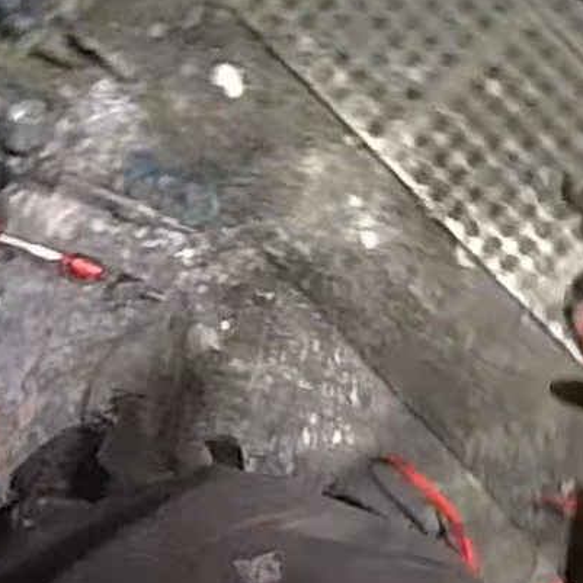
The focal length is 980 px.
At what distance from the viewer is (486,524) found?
1.409 m

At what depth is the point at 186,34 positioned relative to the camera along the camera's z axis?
4.571 feet

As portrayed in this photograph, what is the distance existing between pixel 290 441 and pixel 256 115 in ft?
1.540

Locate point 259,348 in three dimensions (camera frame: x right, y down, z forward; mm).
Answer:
(-47, 82, 1418)

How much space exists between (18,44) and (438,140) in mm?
599

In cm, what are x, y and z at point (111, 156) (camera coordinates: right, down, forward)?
(-26.0, -19.5, 140.7)

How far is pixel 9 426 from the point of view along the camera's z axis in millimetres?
1398

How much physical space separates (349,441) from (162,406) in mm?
274

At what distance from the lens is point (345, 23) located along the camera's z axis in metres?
1.412

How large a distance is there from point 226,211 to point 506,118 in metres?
0.413

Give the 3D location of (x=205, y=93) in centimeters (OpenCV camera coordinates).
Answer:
(-12.4, -28.2, 141.4)

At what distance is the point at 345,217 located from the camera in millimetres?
1424

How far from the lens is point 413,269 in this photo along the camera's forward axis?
4.698 feet

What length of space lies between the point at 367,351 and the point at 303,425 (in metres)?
0.141

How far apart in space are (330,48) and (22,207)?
0.489 metres

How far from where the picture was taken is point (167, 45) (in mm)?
1392

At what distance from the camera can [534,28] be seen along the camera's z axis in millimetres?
1425

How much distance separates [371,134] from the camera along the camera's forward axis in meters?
1.421
